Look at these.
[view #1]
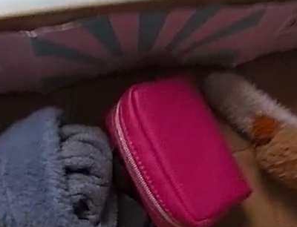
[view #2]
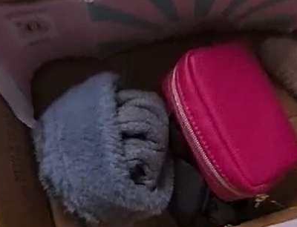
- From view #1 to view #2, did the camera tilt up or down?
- down
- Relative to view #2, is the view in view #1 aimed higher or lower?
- higher
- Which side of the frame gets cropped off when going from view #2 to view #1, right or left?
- left
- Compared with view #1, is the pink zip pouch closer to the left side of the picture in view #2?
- no
